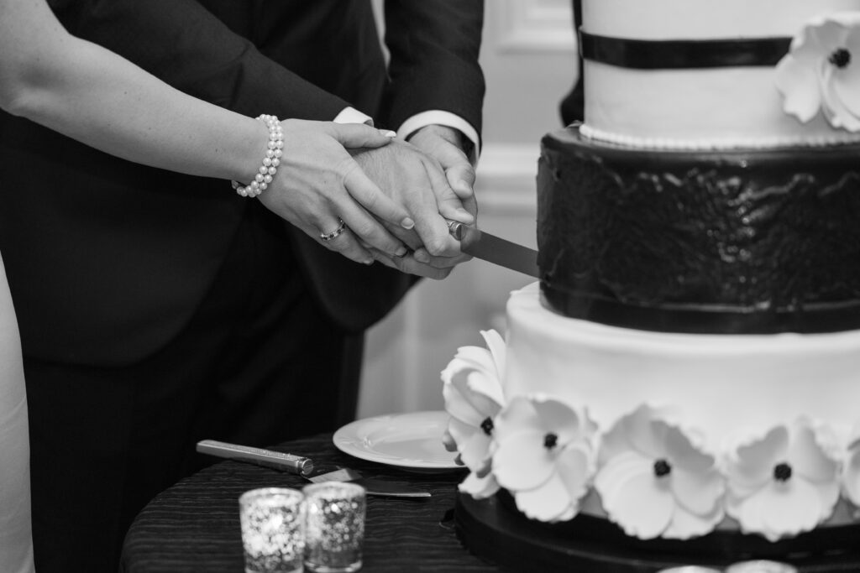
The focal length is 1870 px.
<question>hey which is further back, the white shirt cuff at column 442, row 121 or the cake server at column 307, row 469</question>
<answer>The white shirt cuff.</answer>
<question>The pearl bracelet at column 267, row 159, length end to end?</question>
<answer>0.08 metres.</answer>
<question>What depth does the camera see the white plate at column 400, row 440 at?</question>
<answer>1.78 metres.</answer>
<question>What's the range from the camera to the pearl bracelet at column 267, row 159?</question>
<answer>1.78 metres.</answer>
